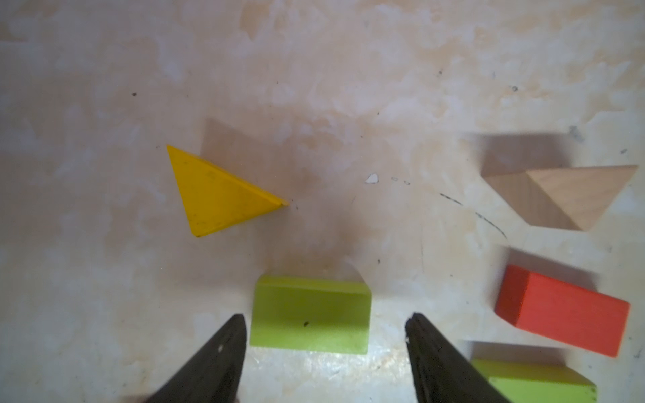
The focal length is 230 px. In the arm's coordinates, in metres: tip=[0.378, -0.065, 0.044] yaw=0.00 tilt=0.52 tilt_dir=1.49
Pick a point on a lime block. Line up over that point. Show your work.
Lime block: at (311, 314)
Going straight down, the gripper lands at: (325, 311)
Offset right in the image ~ -0.007 m
Offset up in the image ~ -0.001 m
Image right, in the arm's axes = (cos(yaw), sin(yaw)) = (cos(0.00), sin(0.00)) = (1.000, 0.000)
Image up, in the arm's axes = (-sin(yaw), cos(yaw)) = (0.000, 1.000)
Move = offset right * image right + offset up * image up = -0.007 * (1.000, 0.000) + (-0.001) * (0.000, 1.000) = (-0.007, -0.001) m
Target = tip + move = (0.378, -0.065) + (-0.007, -0.001) = (0.371, -0.066) m
Length of the move = sqrt((-0.007)**2 + (-0.001)**2) = 0.007 m
Lined up before moving (within 0.02 m)? 0.007 < 0.02, so yes
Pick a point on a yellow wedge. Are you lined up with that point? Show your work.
Yellow wedge: at (216, 195)
Going straight down, the gripper lands at: (325, 311)
Offset right in the image ~ -0.048 m
Offset up in the image ~ 0.053 m
Image right, in the arm's axes = (cos(yaw), sin(yaw)) = (cos(0.00), sin(0.00)) = (1.000, 0.000)
Image up, in the arm's axes = (-sin(yaw), cos(yaw)) = (0.000, 1.000)
Move = offset right * image right + offset up * image up = -0.048 * (1.000, 0.000) + 0.053 * (0.000, 1.000) = (-0.048, 0.053) m
Target = tip + move = (0.378, -0.065) + (-0.048, 0.053) = (0.330, -0.012) m
Length of the move = sqrt((-0.048)**2 + 0.053**2) = 0.072 m
Lined up (within 0.02 m)? 0.072 >= 0.02, so no
